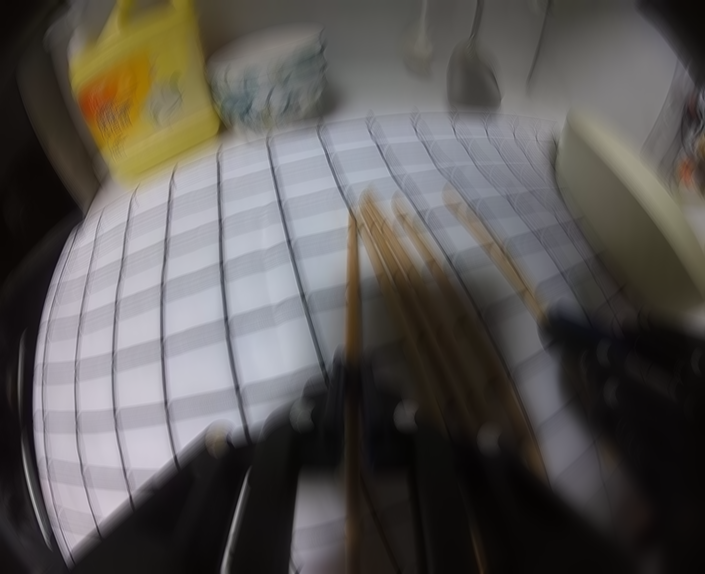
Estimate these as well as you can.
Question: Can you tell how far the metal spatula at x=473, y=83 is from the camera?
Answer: 24.0 cm

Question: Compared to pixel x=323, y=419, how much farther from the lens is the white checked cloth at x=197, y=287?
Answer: 7.4 cm

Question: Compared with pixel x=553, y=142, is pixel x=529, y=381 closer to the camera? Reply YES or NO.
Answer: YES

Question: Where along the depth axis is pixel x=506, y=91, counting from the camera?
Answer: 33.0 cm

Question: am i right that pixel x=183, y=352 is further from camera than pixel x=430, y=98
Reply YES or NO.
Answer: NO

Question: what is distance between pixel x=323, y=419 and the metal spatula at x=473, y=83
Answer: 38.5 cm

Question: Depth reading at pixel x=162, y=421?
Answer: 11.0 cm

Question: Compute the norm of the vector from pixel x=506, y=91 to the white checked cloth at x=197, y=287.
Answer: 55.8 cm

